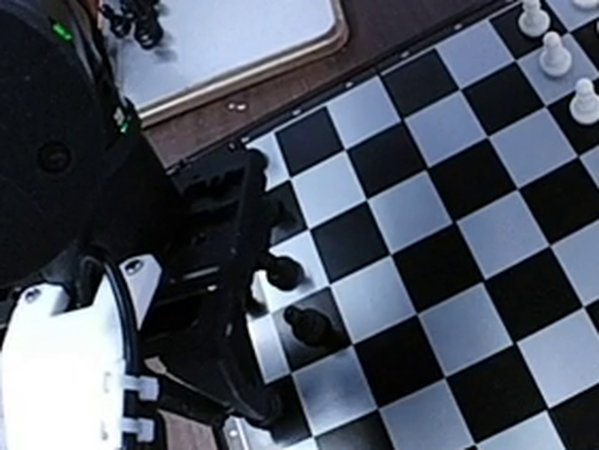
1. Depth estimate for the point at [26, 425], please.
190 millimeters.
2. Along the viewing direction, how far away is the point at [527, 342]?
287 millimeters.
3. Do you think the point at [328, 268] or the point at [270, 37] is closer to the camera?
The point at [328, 268].
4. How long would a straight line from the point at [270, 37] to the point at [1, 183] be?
327 millimeters.
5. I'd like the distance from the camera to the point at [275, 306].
341 millimeters.
